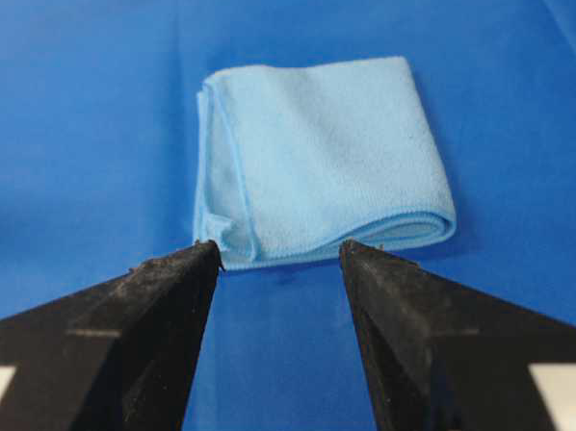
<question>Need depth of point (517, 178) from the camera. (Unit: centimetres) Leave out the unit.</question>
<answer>38.2</answer>
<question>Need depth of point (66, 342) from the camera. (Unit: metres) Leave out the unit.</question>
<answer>0.084</answer>
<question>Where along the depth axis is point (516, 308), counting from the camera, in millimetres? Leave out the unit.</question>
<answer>100</answer>
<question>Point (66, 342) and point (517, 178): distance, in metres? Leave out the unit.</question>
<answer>0.345</answer>
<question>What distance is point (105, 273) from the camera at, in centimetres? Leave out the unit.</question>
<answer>37.1</answer>
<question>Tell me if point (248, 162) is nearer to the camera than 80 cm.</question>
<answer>yes</answer>
